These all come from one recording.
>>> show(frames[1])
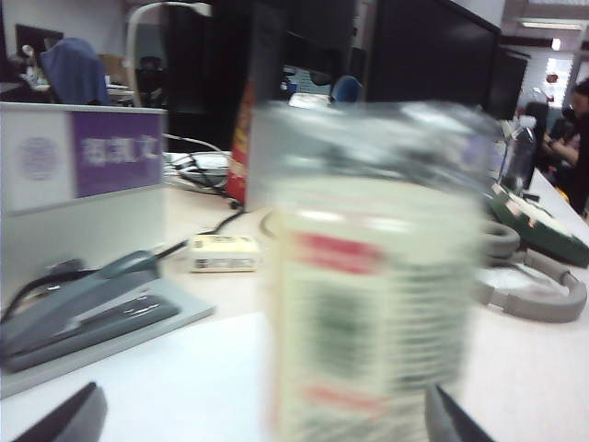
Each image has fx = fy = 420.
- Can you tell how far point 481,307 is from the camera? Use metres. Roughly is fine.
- I'd estimate 0.47 m.
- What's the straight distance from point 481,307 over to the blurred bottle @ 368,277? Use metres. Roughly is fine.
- approx 0.42 m
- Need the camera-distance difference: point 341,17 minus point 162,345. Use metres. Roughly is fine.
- 0.85 m, approximately.
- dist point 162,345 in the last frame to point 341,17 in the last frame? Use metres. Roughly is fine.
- About 1.11 m, straight-line.
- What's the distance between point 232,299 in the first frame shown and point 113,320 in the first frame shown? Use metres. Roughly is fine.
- Close to 0.12 m.
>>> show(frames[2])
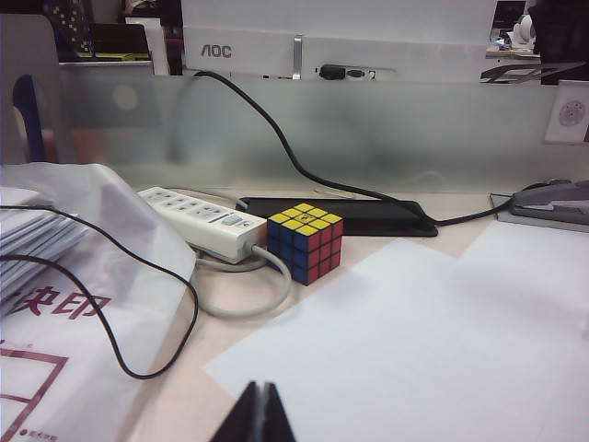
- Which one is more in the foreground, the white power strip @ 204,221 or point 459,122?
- The nearer one is the white power strip @ 204,221.
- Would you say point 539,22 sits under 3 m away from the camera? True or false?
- true
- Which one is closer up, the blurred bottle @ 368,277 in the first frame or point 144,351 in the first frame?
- Should be the blurred bottle @ 368,277 in the first frame.
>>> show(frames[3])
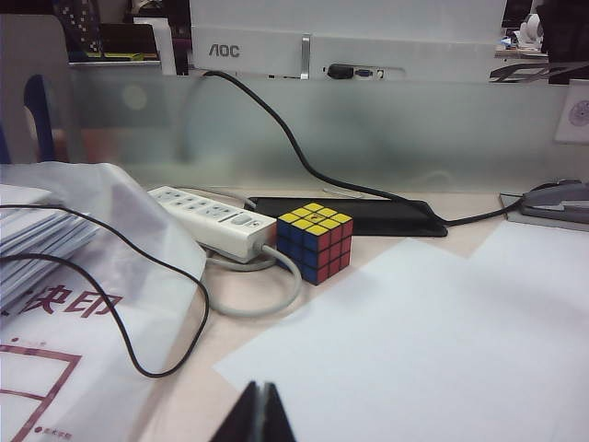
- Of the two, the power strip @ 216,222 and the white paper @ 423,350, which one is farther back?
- The farther one is the power strip.
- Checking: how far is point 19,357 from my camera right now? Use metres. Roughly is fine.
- Maybe 0.28 m.
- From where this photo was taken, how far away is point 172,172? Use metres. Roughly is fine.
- Maybe 0.64 m.
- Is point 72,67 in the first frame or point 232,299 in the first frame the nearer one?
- Point 232,299 in the first frame is nearer.
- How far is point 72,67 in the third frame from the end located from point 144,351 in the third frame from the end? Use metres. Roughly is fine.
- Roughly 3.12 m in a straight line.
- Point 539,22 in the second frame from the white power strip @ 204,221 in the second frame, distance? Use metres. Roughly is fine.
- It's about 2.12 m.
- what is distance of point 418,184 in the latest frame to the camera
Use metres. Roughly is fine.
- It's about 0.65 m away.
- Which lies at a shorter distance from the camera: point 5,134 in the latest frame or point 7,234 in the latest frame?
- Point 7,234 in the latest frame is in front.
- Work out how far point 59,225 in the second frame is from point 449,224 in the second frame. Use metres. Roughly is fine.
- Around 0.45 m, point to point.
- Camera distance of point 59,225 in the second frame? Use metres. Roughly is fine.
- The camera is 0.37 m from point 59,225 in the second frame.
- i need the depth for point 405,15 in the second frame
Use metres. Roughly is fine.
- Estimated at 0.68 m.
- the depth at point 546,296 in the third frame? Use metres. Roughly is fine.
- Its depth is about 0.41 m.
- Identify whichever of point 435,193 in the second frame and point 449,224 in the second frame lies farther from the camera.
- Point 435,193 in the second frame is further away.
